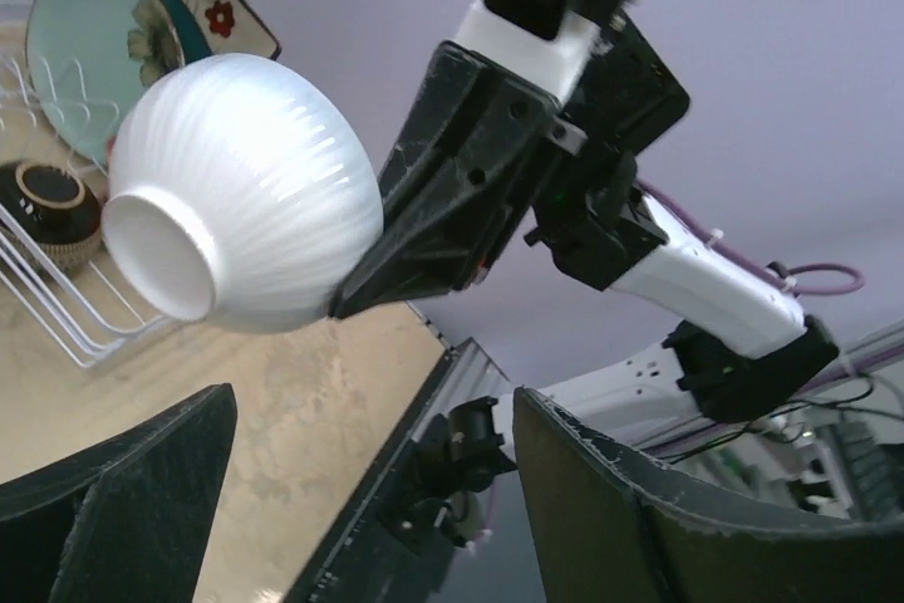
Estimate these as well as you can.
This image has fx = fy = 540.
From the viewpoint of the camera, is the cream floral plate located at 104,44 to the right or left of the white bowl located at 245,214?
left

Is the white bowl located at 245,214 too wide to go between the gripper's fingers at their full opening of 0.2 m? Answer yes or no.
No.

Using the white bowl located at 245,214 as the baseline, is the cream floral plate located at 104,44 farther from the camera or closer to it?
farther

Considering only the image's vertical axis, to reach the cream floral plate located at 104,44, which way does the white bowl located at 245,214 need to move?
up

